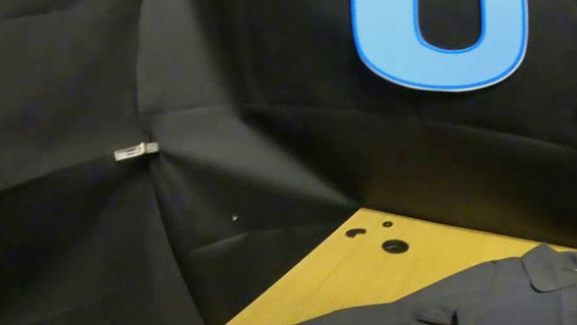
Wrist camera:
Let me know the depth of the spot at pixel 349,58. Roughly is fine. about 566 mm
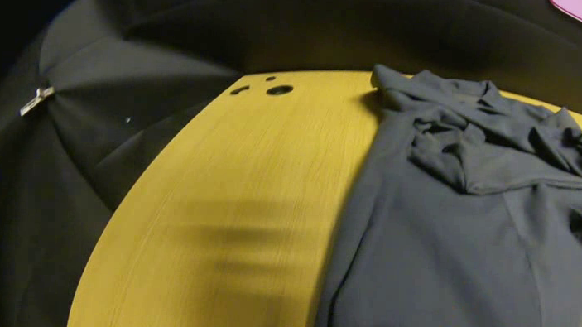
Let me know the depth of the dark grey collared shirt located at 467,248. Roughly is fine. about 176 mm
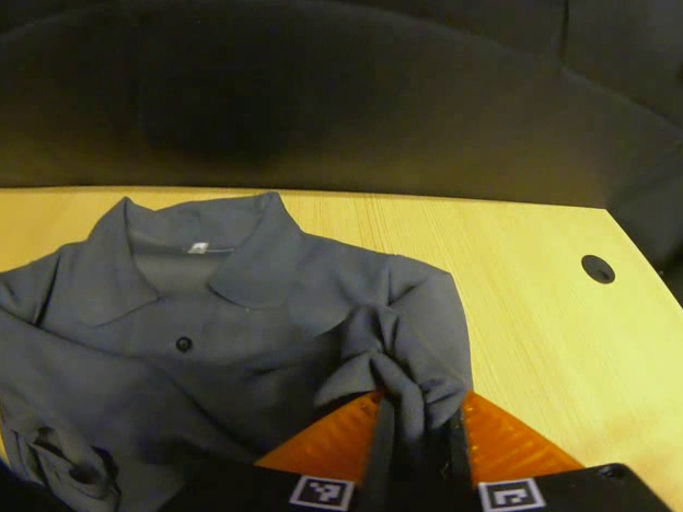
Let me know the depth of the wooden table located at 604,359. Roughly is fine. about 253 mm
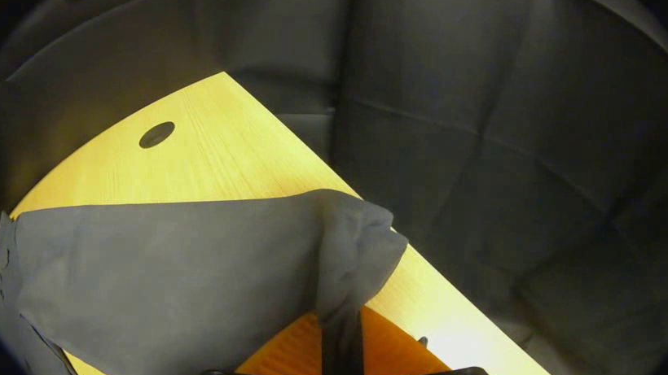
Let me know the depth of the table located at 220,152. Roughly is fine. about 269 mm
